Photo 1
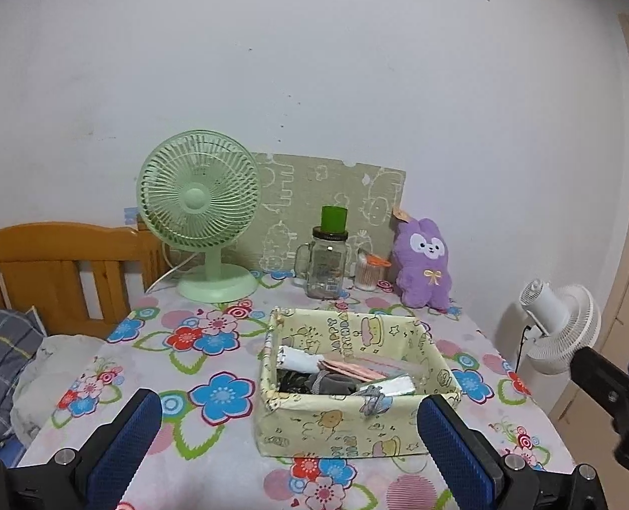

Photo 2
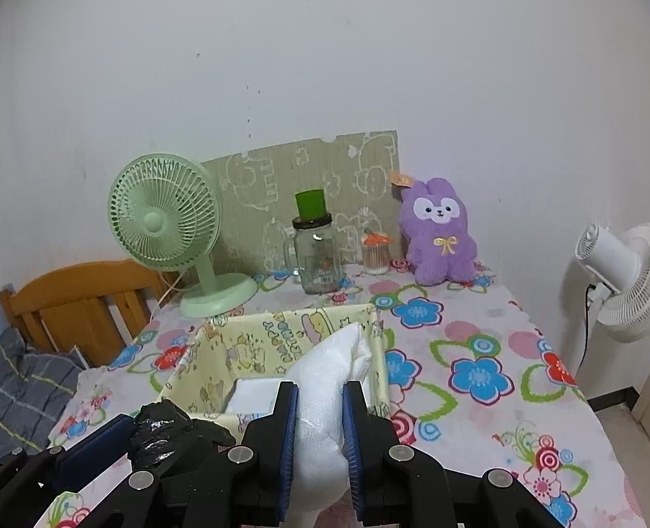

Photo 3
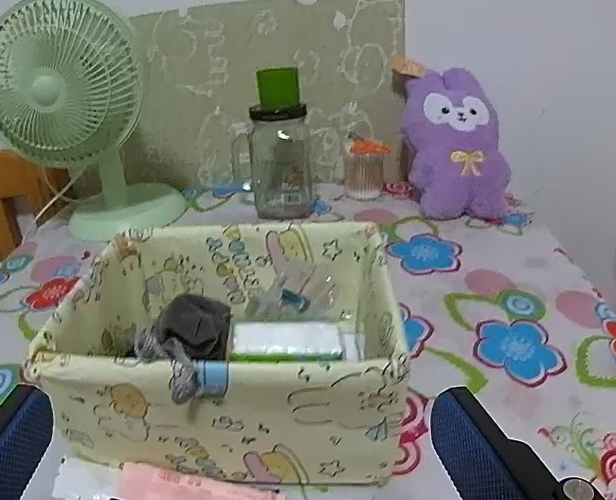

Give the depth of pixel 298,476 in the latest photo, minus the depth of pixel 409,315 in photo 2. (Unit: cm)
-24.5 centimeters.
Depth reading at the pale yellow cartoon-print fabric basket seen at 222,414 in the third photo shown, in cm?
21.3 centimeters.
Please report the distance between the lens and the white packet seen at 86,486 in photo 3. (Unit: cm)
21.8 centimeters.
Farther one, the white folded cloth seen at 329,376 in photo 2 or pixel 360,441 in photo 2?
The white folded cloth seen at 329,376 in photo 2.
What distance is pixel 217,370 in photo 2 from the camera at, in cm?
34.1 centimeters.
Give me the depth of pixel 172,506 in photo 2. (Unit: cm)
5.3 centimeters.
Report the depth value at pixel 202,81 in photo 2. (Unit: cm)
59.2 centimeters.
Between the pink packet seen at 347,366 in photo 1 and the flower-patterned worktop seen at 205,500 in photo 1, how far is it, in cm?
20.9 centimeters.
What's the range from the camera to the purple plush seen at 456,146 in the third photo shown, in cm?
55.6 centimeters.
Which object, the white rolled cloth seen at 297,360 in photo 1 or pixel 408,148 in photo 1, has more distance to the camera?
Pixel 408,148 in photo 1.
